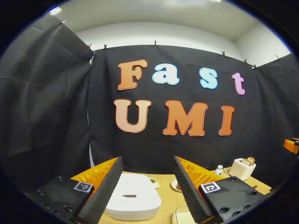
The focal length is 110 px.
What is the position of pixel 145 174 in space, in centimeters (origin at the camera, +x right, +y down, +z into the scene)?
(-3.2, 58.1, 76.0)

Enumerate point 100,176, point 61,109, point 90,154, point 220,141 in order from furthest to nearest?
point 90,154 > point 220,141 > point 61,109 > point 100,176

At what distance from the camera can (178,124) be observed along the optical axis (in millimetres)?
817

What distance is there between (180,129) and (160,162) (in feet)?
1.193

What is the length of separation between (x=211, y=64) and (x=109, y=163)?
1.098 meters

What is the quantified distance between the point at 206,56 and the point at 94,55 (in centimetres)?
115.4

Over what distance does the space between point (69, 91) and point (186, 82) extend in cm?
94.8

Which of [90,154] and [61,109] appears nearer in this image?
[61,109]

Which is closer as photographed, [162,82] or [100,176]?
[100,176]

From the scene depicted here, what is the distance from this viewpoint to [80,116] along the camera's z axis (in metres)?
0.811

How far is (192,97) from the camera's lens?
819 millimetres

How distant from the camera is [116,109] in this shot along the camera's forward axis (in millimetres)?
895

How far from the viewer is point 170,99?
846mm

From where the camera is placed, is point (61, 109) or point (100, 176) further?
point (61, 109)

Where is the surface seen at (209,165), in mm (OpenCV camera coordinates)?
(520, 522, 726)

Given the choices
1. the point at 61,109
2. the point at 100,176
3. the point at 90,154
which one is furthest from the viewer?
the point at 90,154

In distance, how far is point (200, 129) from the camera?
78.8cm

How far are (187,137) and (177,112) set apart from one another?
241mm

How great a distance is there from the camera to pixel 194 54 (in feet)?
2.715

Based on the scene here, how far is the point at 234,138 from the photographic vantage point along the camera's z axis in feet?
2.358

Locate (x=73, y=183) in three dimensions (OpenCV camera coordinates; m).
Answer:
(-0.066, 0.070, 0.056)

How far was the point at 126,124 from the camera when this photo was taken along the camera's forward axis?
2.868ft

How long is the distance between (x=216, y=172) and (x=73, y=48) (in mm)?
1564
